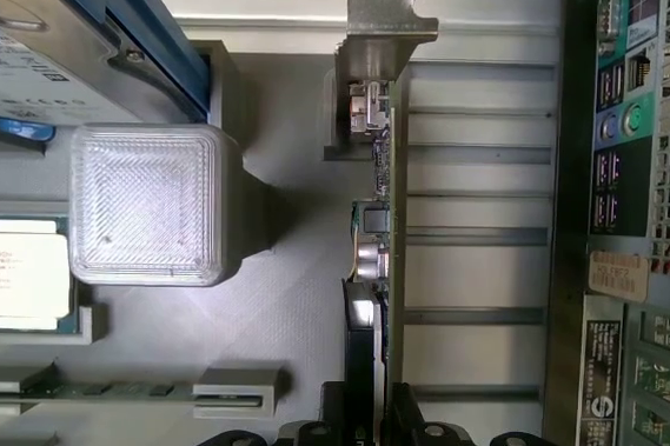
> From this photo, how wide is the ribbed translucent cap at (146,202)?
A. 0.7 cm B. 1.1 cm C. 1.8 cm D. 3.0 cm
D
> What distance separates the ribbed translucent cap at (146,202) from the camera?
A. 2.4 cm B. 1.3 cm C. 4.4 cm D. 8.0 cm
D
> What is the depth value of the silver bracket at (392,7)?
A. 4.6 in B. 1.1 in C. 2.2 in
A
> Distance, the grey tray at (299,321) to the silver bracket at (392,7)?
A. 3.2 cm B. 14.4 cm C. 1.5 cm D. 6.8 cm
B
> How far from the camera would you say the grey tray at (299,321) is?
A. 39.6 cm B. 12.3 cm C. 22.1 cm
C
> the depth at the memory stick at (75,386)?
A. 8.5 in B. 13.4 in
A
